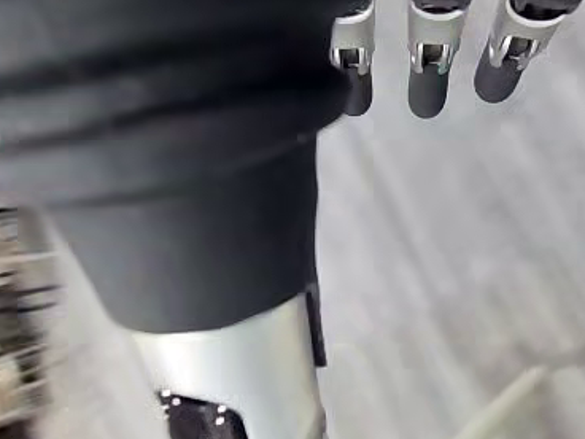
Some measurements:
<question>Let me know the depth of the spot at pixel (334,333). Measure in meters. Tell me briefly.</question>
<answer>1.082 meters, roughly.</answer>
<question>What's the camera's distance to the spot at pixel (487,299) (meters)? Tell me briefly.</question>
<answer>Roughly 0.743 meters from the viewpoint.</answer>
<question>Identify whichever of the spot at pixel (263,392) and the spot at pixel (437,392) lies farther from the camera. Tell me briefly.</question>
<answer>The spot at pixel (437,392) is further away.</answer>
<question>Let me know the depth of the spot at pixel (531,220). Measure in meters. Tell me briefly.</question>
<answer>Around 0.662 meters.</answer>
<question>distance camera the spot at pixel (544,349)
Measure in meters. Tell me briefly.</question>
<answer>0.674 meters.</answer>
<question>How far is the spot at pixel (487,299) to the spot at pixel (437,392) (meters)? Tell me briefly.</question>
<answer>About 0.231 meters, straight-line.</answer>
